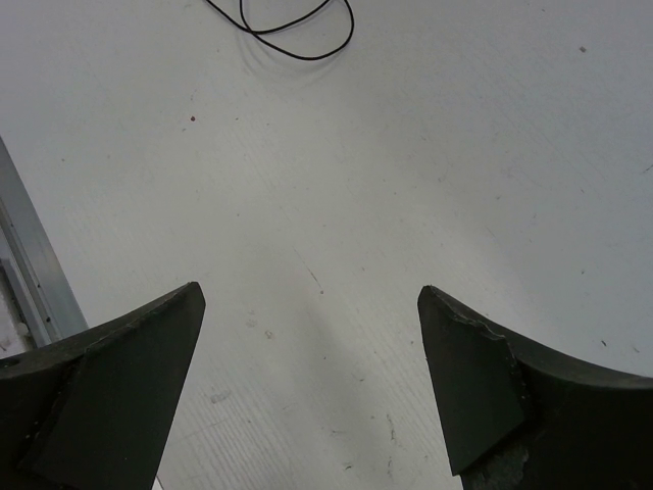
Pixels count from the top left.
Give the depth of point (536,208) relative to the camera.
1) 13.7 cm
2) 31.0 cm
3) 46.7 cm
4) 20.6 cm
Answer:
2
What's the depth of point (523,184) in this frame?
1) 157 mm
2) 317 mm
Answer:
2
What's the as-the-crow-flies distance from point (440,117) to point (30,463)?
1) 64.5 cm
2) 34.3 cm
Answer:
2
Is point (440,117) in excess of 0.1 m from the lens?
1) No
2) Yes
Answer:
2
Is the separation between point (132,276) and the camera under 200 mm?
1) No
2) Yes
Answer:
1
